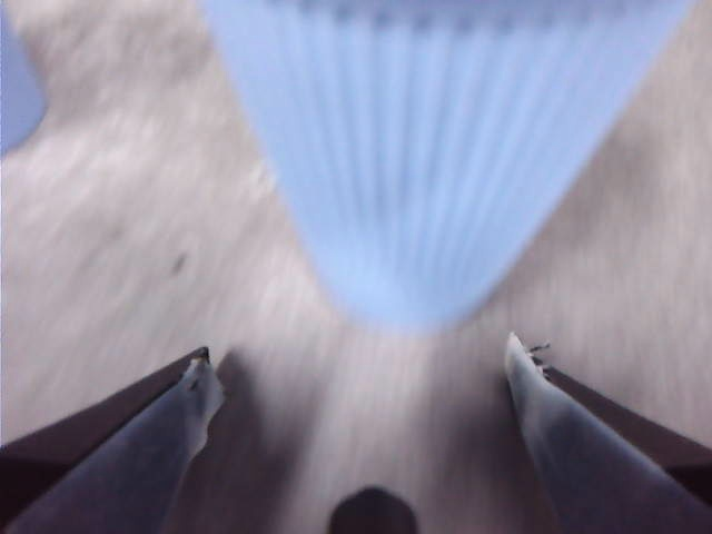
What do the fingertips have to move, sideways, up/down and forward/back, to reach the cup at <444, 144>? Reply in plain English.

1.1 cm to the right, 6.3 cm up and 4.7 cm back, relative to the hand.

